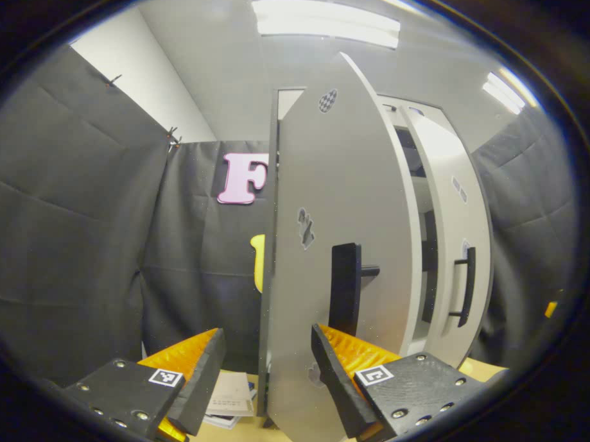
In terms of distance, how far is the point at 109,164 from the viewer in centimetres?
57.0

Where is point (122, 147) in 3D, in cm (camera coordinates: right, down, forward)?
(-77.1, -39.8, 63.5)

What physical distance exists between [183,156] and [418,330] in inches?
56.35

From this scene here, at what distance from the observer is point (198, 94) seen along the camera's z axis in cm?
181.6

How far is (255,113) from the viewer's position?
2.277 meters

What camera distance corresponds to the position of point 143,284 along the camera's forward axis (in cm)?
70.8

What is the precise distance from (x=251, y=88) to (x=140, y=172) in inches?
71.69

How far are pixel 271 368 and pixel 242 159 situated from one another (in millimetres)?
1053

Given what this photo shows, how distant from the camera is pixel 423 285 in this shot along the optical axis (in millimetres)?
594

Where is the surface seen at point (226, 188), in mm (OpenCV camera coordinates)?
(-335, -188, 970)

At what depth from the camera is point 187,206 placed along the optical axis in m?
0.896

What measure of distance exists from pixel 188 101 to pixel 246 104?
718mm

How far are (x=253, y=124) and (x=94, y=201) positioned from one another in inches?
96.49

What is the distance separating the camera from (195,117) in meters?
1.960

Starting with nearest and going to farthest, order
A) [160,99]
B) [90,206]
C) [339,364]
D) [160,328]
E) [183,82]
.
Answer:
[339,364] → [90,206] → [160,328] → [160,99] → [183,82]

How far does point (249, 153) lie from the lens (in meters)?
1.075

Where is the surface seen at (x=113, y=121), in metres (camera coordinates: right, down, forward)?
(-0.794, -0.537, 0.546)

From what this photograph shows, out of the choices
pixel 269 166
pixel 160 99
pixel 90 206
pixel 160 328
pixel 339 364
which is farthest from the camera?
pixel 160 99

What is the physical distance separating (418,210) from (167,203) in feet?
3.611

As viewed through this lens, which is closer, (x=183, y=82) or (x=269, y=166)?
(x=269, y=166)

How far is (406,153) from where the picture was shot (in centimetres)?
55.5

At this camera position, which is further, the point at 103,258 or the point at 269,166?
the point at 103,258
